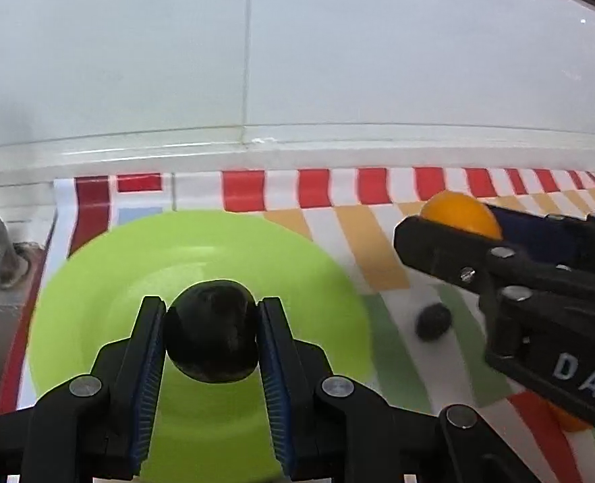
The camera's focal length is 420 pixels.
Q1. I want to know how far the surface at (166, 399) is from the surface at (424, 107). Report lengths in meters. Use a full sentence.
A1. The segment joining the surface at (166, 399) and the surface at (424, 107) has a length of 0.369 meters.

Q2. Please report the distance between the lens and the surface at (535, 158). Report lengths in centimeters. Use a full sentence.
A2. Looking through the camera, the surface at (535, 158) is about 49.6 centimeters away.

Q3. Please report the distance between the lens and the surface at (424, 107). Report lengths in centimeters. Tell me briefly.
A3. The surface at (424, 107) is at a depth of 41.5 centimeters.

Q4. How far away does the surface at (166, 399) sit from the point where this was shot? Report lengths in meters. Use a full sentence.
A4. The estimated depth of the surface at (166, 399) from the camera is 0.226 meters.

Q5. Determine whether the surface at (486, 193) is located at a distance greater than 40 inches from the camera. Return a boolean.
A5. false

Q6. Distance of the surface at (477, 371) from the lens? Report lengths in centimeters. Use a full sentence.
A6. The camera is separated from the surface at (477, 371) by 27.6 centimeters.

